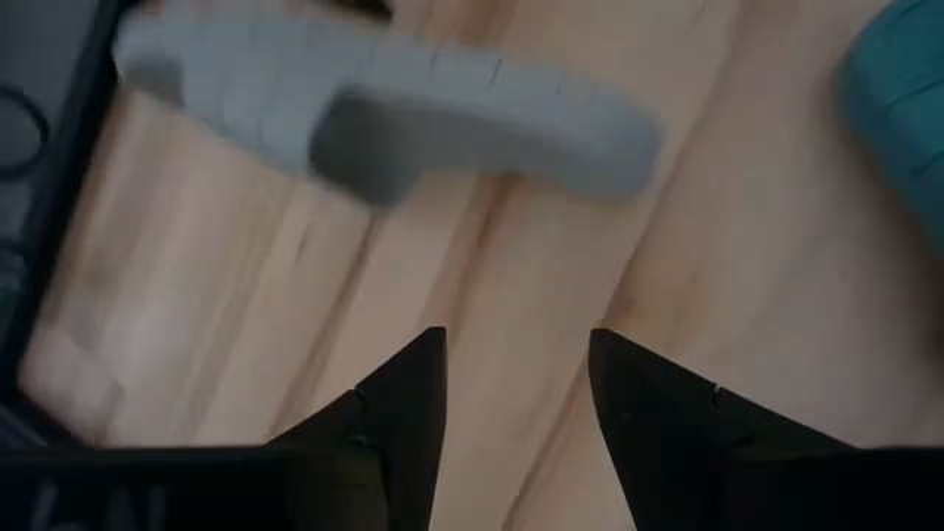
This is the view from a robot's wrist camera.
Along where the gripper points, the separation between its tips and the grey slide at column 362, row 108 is 107 mm.
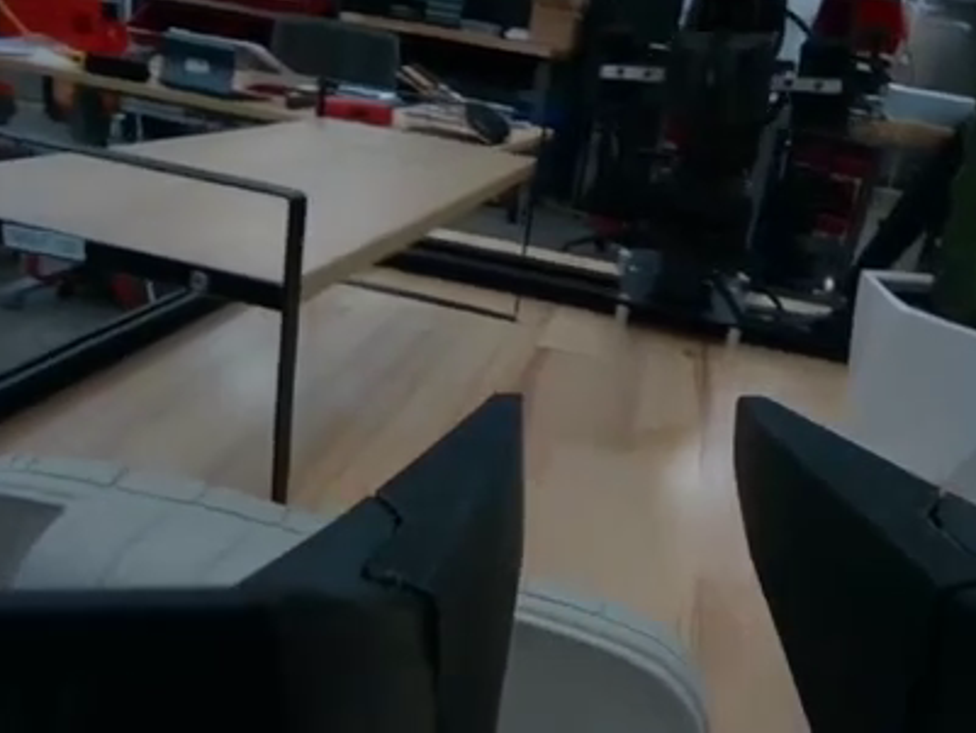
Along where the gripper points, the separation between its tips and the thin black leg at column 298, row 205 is 177 mm.
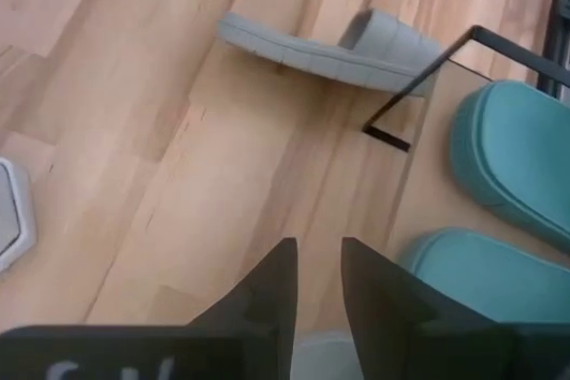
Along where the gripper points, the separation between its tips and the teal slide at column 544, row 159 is 109 mm.
